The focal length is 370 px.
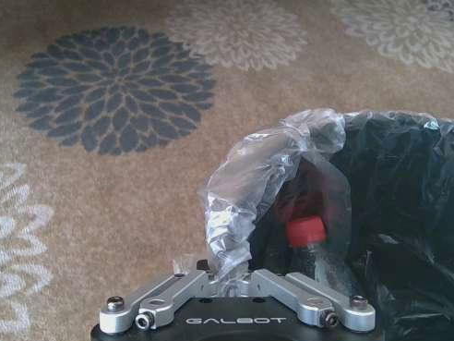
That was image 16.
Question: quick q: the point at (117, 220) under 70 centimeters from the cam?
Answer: yep

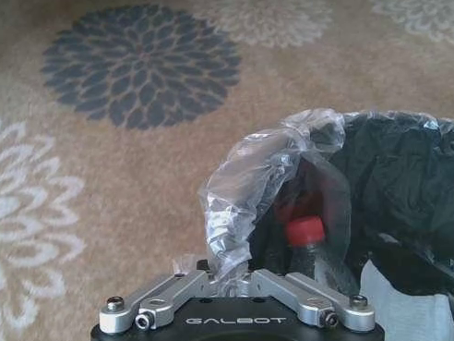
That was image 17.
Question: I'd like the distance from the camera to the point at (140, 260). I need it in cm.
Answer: 46.4

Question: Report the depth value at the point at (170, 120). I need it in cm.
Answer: 61.8

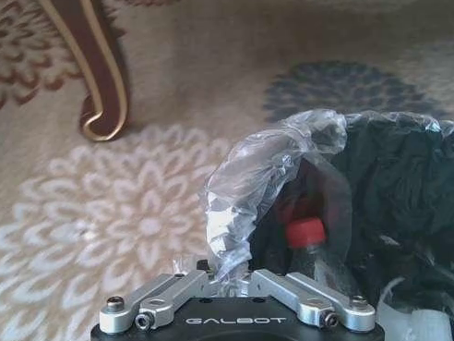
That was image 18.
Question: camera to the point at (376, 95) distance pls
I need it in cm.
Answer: 80.1

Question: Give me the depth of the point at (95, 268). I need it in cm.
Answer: 48.5

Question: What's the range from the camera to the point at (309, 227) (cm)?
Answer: 20.6

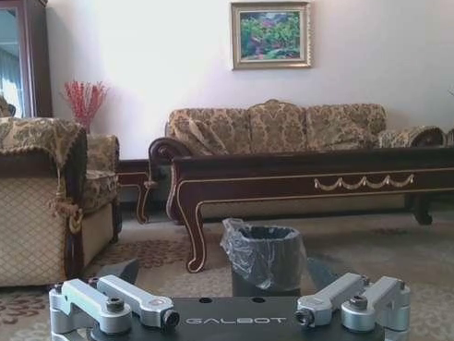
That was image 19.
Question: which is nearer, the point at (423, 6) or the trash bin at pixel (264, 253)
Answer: trash bin at pixel (264, 253)

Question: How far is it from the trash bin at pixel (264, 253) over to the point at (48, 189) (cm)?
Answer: 80.5

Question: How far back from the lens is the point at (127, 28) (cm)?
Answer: 357.4

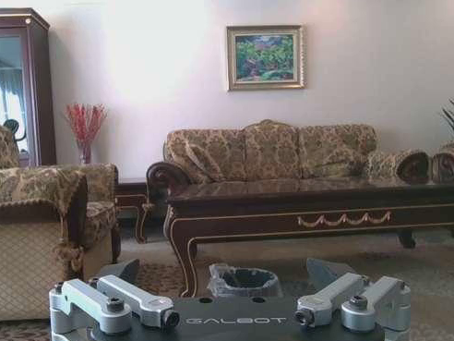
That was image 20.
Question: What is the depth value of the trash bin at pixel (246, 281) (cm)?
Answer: 137.7

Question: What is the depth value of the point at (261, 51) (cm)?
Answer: 382.3

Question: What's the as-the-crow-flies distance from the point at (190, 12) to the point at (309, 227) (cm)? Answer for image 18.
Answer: 92.7

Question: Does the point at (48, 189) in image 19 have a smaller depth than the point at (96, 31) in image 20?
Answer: yep

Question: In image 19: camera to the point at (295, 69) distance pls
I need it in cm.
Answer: 375.7

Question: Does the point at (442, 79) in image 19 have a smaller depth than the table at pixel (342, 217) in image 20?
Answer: nope

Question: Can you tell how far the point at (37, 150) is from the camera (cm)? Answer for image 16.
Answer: 57.4

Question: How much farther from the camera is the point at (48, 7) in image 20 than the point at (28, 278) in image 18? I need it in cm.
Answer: 314.3

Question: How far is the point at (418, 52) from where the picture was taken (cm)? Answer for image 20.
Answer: 399.6

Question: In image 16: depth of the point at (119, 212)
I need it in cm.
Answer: 52.9

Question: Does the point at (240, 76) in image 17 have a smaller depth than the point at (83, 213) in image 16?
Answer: nope

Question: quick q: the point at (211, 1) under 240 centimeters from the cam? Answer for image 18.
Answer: yep

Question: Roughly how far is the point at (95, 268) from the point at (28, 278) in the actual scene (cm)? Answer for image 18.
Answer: 8.7

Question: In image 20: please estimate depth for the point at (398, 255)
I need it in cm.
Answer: 239.8

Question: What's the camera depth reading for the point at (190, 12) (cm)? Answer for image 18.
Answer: 99.7

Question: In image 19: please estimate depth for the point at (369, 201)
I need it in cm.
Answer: 277.9

